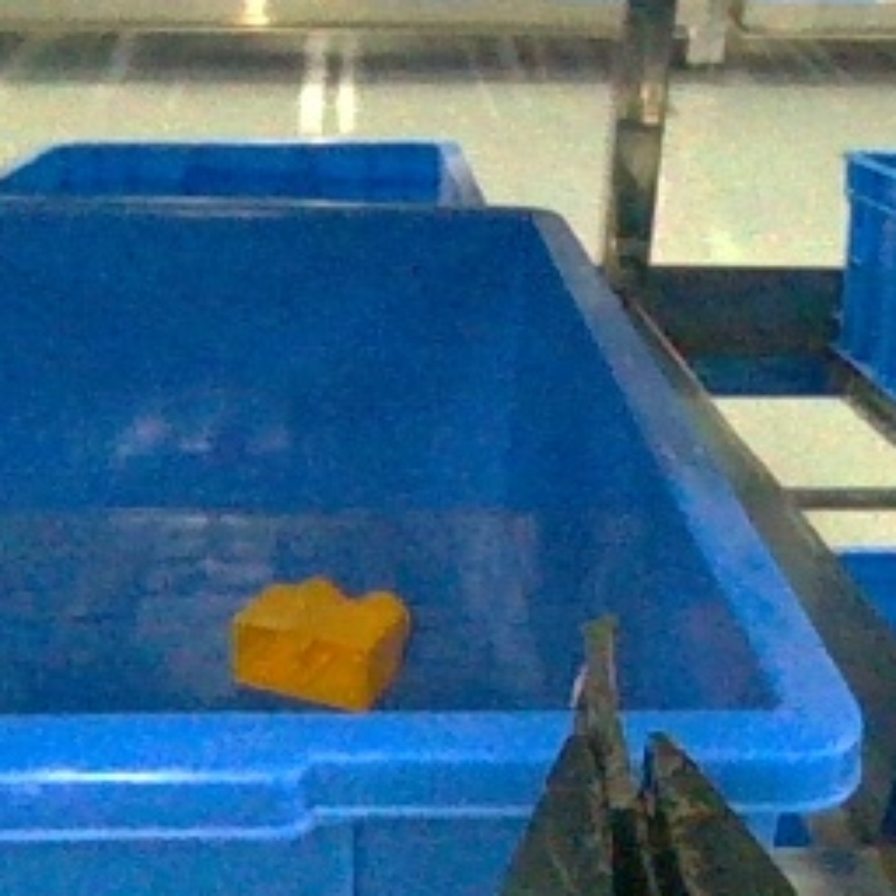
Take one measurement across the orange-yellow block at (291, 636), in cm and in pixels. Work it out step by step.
True span: about 7.4 cm
Opposite edges: (231, 624), (402, 659)
Apparent span = sqrt((402 - 231)^2 + (659 - 624)^2) = 175 px
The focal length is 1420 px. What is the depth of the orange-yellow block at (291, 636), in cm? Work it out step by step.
Distance from the camera = focal length * true span / apparent span = 1420 * 7.4 / 175 = 60.0 cm
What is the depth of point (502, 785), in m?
0.279
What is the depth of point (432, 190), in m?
1.115
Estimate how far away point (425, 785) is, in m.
0.278
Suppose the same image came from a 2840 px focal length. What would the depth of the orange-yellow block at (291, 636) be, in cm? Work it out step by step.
Distance from the camera = focal length * true span / apparent span = 2840 * 7.4 / 175 = 120.1 cm
